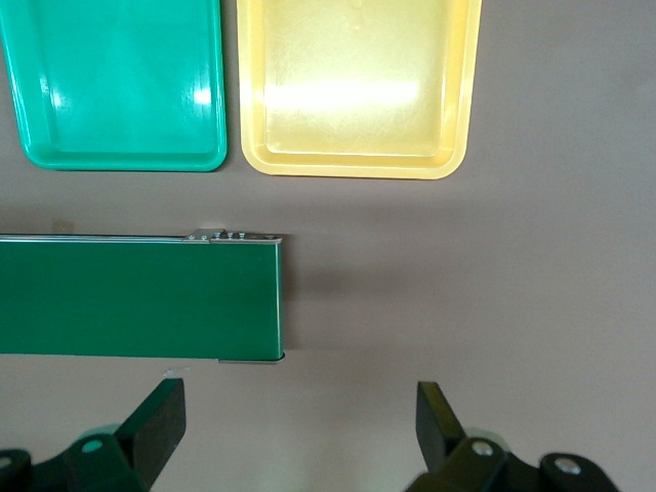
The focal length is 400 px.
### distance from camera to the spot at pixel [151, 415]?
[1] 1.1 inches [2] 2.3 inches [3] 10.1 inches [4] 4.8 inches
4

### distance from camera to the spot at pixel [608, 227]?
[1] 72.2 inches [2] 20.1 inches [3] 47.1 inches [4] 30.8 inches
2

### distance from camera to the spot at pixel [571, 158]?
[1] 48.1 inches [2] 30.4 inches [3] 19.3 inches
3

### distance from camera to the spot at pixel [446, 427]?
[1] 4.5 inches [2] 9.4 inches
1

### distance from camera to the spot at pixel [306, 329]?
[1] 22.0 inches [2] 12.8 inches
1

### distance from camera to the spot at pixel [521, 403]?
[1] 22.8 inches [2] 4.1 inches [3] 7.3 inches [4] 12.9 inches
1

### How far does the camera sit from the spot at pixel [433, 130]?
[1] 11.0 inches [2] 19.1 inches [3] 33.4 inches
2

